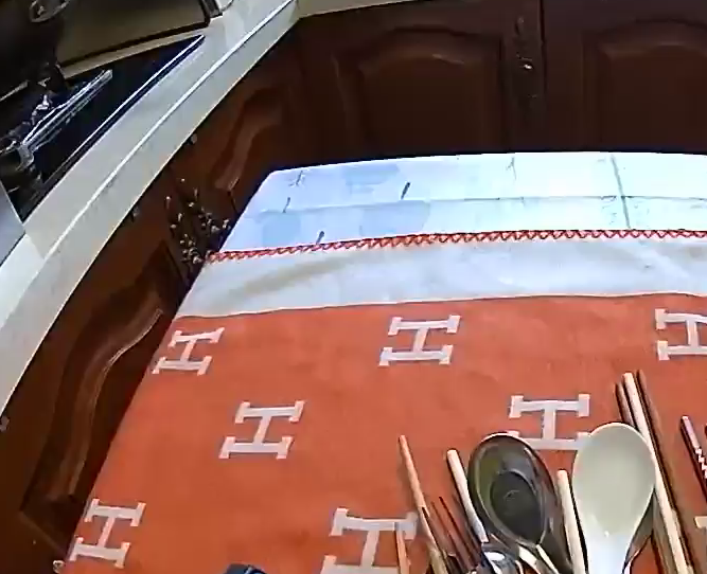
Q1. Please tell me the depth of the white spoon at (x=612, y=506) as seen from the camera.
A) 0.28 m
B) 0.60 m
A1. A

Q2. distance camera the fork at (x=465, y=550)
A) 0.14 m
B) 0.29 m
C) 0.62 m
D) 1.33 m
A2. B

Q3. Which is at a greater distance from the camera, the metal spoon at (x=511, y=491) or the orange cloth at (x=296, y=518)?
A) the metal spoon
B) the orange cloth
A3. B

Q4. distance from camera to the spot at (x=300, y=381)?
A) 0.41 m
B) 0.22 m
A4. A

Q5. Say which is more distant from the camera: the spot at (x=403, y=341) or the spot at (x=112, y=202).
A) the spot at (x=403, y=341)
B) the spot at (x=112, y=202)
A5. B

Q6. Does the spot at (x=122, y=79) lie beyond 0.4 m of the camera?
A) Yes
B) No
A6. A

